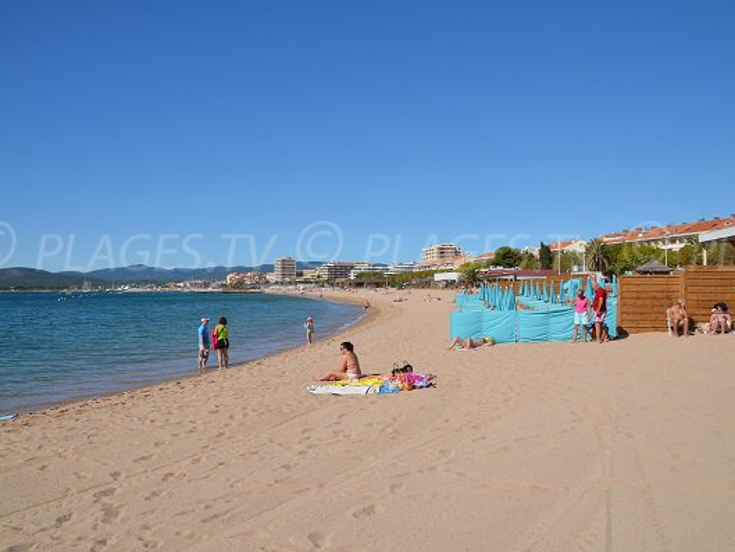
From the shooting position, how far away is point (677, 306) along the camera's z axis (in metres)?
13.4

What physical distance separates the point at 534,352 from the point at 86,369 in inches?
475

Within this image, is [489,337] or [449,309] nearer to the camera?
[489,337]

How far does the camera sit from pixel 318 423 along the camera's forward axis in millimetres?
6840

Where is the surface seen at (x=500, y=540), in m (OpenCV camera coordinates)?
(0.83, 1.64, 3.51)

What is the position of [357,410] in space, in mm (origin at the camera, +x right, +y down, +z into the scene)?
(-129, 1779, 7432)

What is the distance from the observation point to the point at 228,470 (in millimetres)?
5123

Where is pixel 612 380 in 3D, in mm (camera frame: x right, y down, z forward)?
(3706, 1582, 8598)

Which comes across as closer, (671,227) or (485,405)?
(485,405)

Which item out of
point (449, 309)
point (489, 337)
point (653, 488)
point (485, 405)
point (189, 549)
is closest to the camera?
point (189, 549)

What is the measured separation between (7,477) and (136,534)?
92.2 inches

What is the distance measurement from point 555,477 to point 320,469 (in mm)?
1995

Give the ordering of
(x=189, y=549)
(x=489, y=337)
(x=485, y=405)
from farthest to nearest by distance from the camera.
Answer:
(x=489, y=337) > (x=485, y=405) > (x=189, y=549)

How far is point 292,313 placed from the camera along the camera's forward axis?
50.9 metres

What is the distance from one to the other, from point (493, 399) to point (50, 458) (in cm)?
534

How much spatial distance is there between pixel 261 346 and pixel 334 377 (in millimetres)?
12149

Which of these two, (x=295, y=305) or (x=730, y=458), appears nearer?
(x=730, y=458)

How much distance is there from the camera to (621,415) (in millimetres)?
6430

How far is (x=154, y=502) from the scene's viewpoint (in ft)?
14.5

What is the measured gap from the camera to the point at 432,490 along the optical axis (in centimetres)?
439

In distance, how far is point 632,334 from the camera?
14.0 metres

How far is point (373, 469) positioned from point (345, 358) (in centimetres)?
473

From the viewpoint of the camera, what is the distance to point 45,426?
769cm
